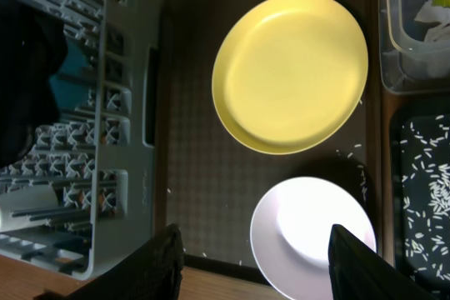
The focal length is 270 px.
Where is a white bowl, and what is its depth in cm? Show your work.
Pixel: (306, 204)
Edges: (268, 280), (347, 192)
Apparent size = sqrt((347 - 268)^2 + (280 - 192)^2) = 118 px
True size: about 12.3 cm
Depth = focal length * true size / apparent size = 270 * 12.3 / 118 = 28.1 cm
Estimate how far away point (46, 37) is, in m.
0.202
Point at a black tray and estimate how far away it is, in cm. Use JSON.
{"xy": [420, 112], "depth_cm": 26.0}
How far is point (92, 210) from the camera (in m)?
0.324
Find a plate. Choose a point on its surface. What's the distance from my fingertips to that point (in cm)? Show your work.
Where the fingertips would meet: pixel (252, 247), depth: about 9.5 cm
Plate: pixel (291, 70), depth: about 32.3 cm
Ahead = object depth - fingertip depth = 32.3 - 9.5 = 22.8 cm
Right of the fingertips: about 4.6 cm
Down from the fingertips: about -12.8 cm
Distance = sqrt(ahead^2 + right^2 + down^2) = sqrt(22.8^2 + 4.6^2 + (-12.8)^2) = 26.5 cm
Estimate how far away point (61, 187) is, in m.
0.491
